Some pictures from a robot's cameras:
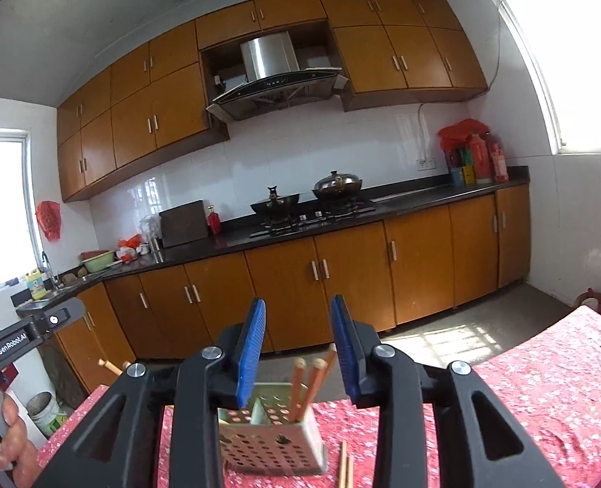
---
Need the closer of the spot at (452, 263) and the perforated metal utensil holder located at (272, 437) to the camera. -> the perforated metal utensil holder located at (272, 437)
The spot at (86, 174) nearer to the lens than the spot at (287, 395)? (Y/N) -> N
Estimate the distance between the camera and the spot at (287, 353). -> 5.0 feet
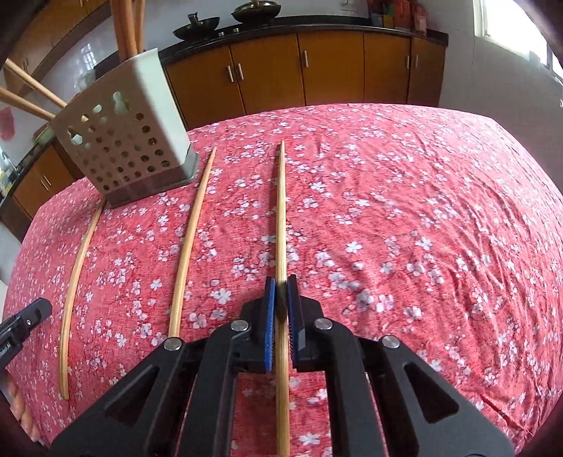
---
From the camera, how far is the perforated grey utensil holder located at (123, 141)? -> 0.5 feet
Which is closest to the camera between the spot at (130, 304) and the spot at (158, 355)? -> the spot at (158, 355)
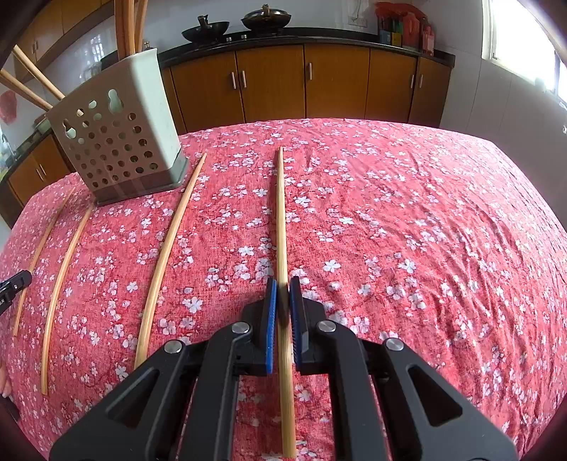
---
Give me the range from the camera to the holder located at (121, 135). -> 0.5 feet
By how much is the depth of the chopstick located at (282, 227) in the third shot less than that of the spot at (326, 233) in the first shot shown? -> 3.8 feet
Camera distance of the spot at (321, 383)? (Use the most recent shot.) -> 0.3 feet
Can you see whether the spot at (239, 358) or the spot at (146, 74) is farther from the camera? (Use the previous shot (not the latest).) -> the spot at (146, 74)
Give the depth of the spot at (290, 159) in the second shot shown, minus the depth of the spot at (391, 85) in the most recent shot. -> -2.9 feet
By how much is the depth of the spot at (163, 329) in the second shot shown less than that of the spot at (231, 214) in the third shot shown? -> 0.2 feet
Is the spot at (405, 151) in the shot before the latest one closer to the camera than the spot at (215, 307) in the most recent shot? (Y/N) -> N
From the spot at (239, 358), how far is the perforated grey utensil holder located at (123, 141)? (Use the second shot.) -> 0.7 feet
